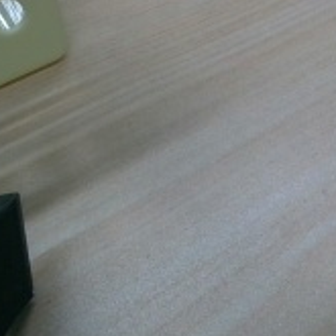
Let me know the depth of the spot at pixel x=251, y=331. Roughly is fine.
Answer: about 9 cm
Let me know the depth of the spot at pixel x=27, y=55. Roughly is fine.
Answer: about 13 cm
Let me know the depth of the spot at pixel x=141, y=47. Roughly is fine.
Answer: about 14 cm
